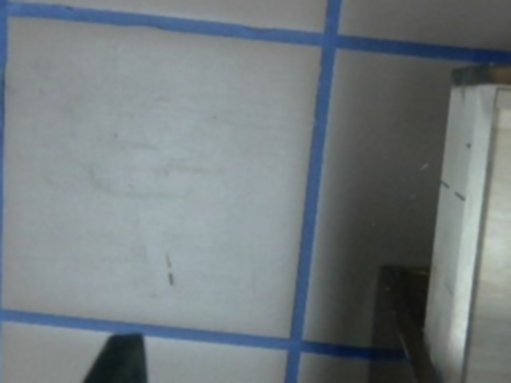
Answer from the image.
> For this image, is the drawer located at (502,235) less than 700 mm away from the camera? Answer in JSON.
{"result": true}
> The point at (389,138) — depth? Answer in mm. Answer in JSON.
{"result_mm": 490}
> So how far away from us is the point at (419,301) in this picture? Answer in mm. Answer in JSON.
{"result_mm": 450}
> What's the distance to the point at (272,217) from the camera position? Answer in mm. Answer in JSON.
{"result_mm": 510}
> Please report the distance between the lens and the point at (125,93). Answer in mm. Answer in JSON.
{"result_mm": 500}
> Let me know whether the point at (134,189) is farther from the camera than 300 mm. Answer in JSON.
{"result": true}
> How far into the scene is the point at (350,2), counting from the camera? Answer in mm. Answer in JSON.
{"result_mm": 471}
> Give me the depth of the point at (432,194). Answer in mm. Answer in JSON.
{"result_mm": 496}
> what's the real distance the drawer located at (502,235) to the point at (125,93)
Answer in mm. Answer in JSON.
{"result_mm": 284}
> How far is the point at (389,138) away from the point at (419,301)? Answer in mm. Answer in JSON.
{"result_mm": 121}
